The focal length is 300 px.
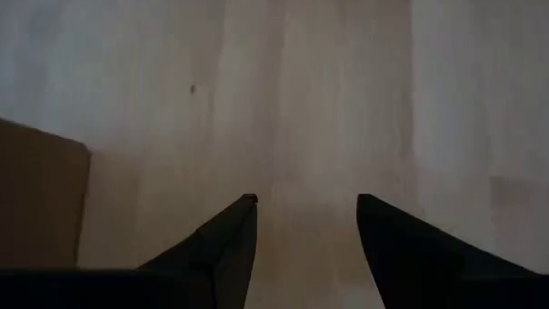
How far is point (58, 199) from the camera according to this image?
168mm

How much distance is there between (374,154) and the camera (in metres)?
0.18

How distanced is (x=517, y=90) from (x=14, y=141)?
0.28m

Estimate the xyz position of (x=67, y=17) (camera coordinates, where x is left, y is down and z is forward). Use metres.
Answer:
(0.159, -0.105, 0.226)

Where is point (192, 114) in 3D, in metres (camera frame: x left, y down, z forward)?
(0.055, -0.027, 0.198)

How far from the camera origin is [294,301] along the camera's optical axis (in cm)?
16.7

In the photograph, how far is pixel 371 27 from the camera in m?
0.20

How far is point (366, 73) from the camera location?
0.635 ft

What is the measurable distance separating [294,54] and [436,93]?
96 millimetres

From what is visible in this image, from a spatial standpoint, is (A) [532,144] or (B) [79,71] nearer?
(A) [532,144]

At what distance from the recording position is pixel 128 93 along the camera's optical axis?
0.21m

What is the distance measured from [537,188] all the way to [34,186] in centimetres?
27.7

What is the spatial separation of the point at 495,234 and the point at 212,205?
0.17 meters

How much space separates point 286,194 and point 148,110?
0.11 meters

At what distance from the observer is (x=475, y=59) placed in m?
0.19

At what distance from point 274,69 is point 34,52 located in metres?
0.18

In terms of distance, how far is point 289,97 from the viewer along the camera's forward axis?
0.639 ft

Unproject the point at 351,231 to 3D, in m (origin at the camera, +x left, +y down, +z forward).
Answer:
(-0.045, 0.045, 0.172)

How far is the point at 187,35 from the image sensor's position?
213mm

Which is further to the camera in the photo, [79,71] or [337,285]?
[79,71]
